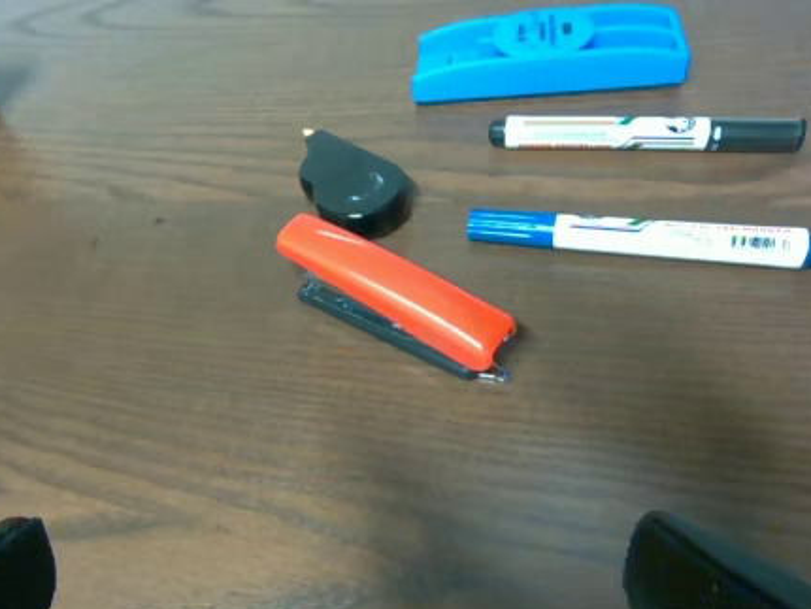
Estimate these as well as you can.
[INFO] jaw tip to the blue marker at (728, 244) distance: 0.226 meters
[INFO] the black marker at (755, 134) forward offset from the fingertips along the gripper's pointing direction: 0.220 meters
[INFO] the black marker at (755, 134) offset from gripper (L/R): right by 0.192 meters
